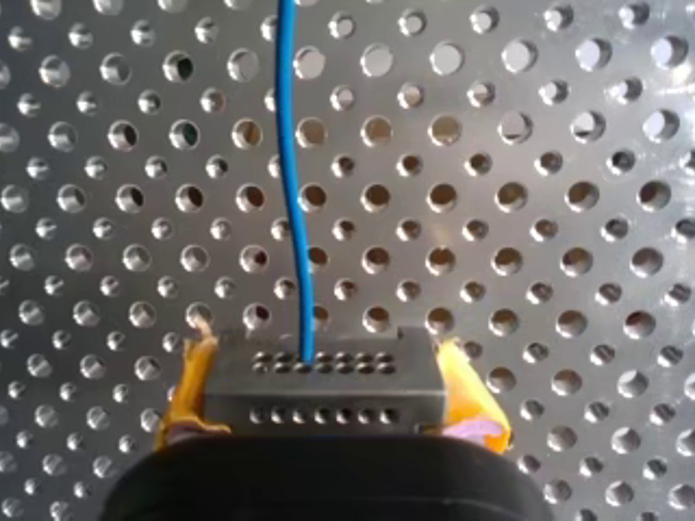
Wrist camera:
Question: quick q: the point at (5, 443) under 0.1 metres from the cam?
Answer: No

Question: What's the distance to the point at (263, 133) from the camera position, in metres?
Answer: 0.202

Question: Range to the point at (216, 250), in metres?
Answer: 0.213

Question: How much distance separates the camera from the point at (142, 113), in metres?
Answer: 0.203

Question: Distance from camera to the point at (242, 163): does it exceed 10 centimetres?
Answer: Yes

